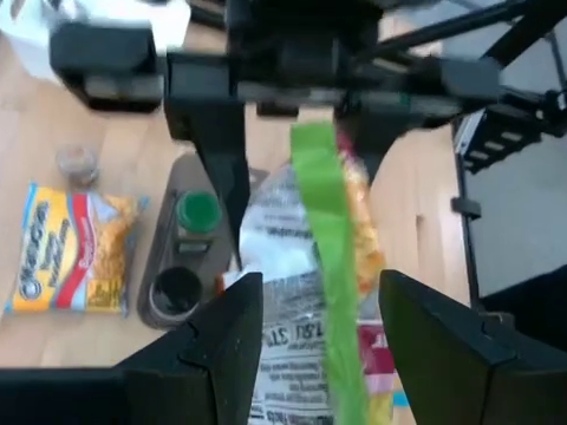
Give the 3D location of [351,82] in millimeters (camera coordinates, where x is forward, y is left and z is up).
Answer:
(164, -29, 56)

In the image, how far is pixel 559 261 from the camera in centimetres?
194.1

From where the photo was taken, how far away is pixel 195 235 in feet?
1.262

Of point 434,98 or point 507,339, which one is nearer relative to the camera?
point 507,339

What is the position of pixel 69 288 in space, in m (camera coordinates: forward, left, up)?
(0.380, 0.215, -0.076)

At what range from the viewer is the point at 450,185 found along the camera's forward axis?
65.8 centimetres

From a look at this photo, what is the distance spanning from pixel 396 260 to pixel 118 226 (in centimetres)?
38.4

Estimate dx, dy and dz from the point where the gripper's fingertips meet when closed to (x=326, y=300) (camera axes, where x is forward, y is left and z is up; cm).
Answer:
(0.5, -0.3, -0.6)

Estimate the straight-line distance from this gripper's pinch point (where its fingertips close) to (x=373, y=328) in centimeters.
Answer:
2.4

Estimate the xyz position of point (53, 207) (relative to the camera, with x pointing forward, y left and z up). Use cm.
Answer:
(38.8, 23.5, 0.5)

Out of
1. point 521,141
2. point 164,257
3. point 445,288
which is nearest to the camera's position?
point 164,257

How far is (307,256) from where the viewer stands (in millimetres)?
122

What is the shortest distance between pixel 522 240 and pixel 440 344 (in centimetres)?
218.2

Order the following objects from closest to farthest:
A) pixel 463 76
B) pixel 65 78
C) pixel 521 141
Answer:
pixel 65 78 → pixel 463 76 → pixel 521 141

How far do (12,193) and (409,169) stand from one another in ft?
1.842

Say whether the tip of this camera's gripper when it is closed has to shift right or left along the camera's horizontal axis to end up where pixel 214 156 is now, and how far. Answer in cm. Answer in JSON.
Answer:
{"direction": "left", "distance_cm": 3.7}

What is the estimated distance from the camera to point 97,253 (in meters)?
0.393

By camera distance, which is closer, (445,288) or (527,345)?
(527,345)

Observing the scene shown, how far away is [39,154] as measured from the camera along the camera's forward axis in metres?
0.455

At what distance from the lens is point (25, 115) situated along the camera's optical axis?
46.5cm

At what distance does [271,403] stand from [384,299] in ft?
0.169

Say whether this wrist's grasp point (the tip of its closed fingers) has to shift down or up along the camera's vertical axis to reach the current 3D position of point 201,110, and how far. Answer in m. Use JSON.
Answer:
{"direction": "up", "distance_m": 0.058}

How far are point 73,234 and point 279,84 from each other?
32.2 cm

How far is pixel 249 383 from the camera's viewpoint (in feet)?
0.283

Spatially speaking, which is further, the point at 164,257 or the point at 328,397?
the point at 164,257

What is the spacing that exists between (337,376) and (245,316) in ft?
0.149

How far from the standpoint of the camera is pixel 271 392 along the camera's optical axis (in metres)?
0.121
